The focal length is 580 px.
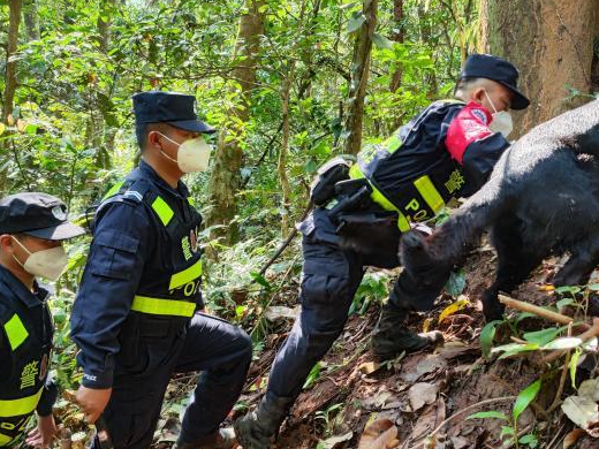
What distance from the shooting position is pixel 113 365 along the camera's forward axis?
3001 millimetres

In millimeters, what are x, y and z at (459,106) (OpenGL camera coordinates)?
(911, 673, -3283)

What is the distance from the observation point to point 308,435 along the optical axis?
3.74 m

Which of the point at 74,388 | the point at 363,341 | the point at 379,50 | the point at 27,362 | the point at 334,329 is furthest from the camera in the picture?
the point at 379,50

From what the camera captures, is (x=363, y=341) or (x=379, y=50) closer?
(x=363, y=341)

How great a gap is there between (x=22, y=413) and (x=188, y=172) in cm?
153

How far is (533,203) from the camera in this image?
295 cm

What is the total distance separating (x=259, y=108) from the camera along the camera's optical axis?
855cm

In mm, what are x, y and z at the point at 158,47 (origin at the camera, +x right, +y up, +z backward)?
(-1518, 1913, -6479)

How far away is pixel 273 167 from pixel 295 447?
5964 millimetres

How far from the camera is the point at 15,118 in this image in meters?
6.76

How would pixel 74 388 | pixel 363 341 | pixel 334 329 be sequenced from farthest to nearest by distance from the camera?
1. pixel 74 388
2. pixel 363 341
3. pixel 334 329

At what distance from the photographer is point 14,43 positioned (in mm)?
7989

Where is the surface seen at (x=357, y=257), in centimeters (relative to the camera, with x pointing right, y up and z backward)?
(36, -20, -355)

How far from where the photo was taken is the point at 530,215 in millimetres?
2983

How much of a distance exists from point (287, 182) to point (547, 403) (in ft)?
13.9

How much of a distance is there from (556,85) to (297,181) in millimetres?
3820

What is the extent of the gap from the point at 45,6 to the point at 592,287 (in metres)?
11.7

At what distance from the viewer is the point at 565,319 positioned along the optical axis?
8.70 feet

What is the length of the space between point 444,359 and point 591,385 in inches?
43.4

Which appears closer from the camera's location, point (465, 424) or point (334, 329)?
point (465, 424)

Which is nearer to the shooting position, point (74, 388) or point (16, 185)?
point (74, 388)

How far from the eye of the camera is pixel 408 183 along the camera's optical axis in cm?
342
